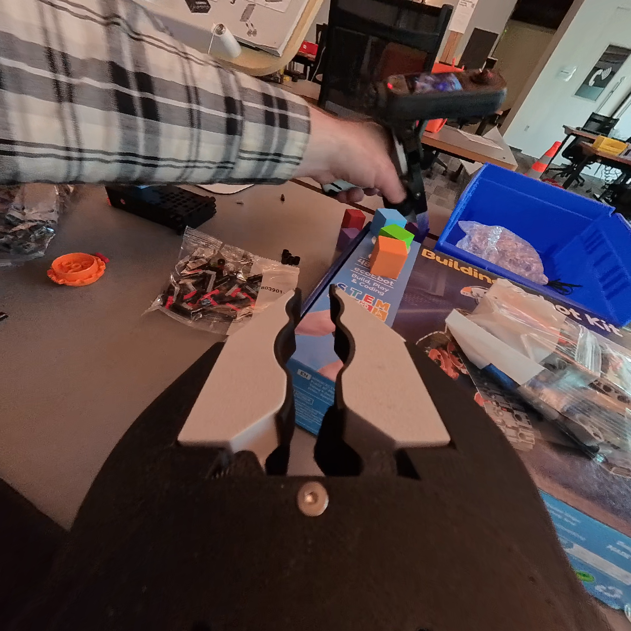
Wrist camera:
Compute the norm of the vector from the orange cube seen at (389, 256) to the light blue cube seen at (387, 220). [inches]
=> 2.7
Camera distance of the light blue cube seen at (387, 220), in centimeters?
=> 27.2
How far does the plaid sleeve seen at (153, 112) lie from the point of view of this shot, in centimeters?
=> 17.5
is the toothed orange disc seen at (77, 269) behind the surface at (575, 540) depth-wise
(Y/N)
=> Y
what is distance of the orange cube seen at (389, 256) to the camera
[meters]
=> 0.225
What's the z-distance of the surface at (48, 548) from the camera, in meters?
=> 0.118
